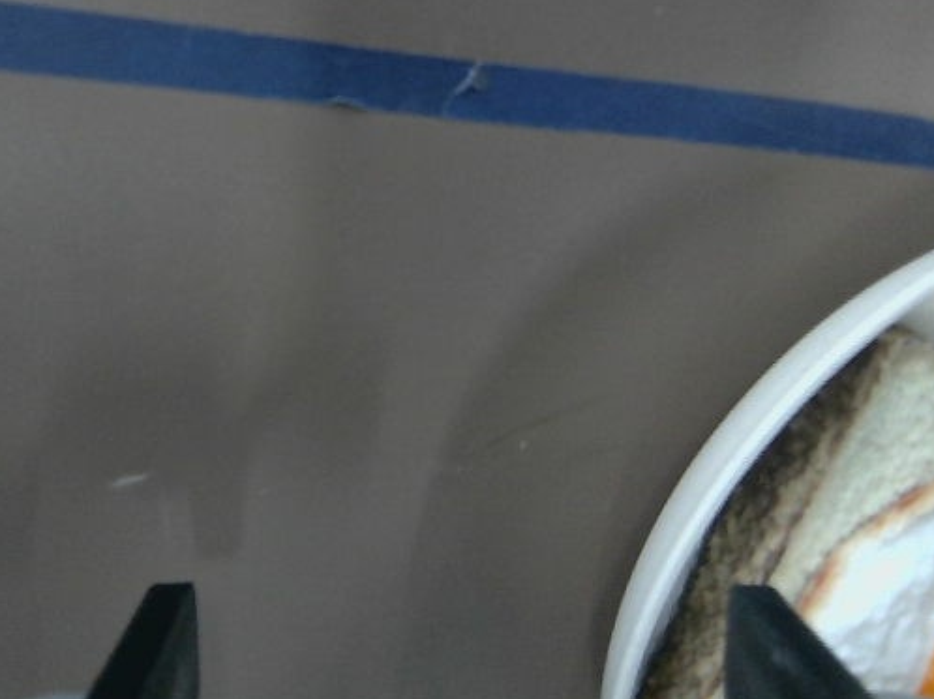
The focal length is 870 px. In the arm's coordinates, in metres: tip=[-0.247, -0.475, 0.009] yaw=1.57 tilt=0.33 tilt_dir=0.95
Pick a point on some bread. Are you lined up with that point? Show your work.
Bread: pixel (893, 426)
Spot straight below the gripper: (426, 553)
Gap right in the picture ≈ 0.089 m
Gap up in the picture ≈ 0.026 m
Picture right, in the arm's axes = (cos(yaw), sin(yaw)) = (cos(1.57), sin(1.57)) = (0.001, 1.000)
Picture up, in the arm's axes = (-sin(yaw), cos(yaw)) = (-1.000, 0.001)
Move = gap right × picture right + gap up × picture up = 0.089 × (0.001, 1.000) + 0.026 × (-1.000, 0.001) = (-0.026, 0.089) m
Target = tip + move = (-0.247, -0.475) + (-0.026, 0.089) = (-0.273, -0.386) m
Length of the move = √((-0.026)² + 0.089²) = 0.093 m
Lined up (within 0.02 m)? 0.093 ≥ 0.02, so no
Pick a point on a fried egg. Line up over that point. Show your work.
Fried egg: pixel (893, 600)
Spot straight below the gripper: (426, 553)
Gap right in the picture ≈ 0.090 m
Gap up in the picture ≈ -0.011 m
Picture right, in the arm's axes = (cos(yaw), sin(yaw)) = (cos(1.57), sin(1.57)) = (0.001, 1.000)
Picture up, in the arm's axes = (-sin(yaw), cos(yaw)) = (-1.000, 0.001)
Move = gap right × picture right + gap up × picture up = 0.090 × (0.001, 1.000) + (-0.011) × (-1.000, 0.001) = (0.011, 0.090) m
Target = tip + move = (-0.247, -0.475) + (0.011, 0.090) = (-0.236, -0.385) m
Length of the move = √(0.011² + 0.090²) = 0.091 m
Already lined up (within 0.02 m)? 0.091 ≥ 0.02, so no
